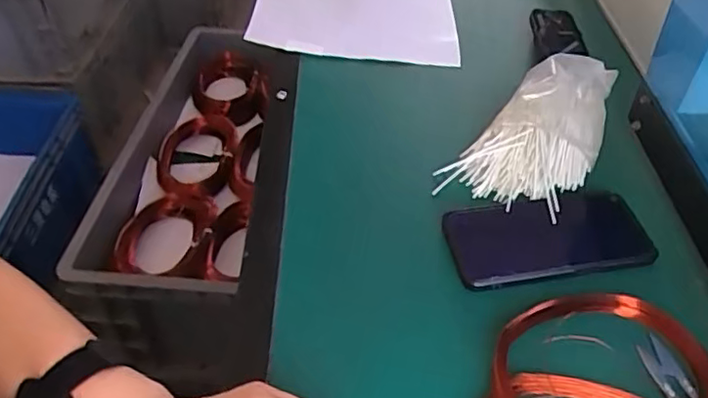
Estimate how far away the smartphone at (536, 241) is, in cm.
49.2
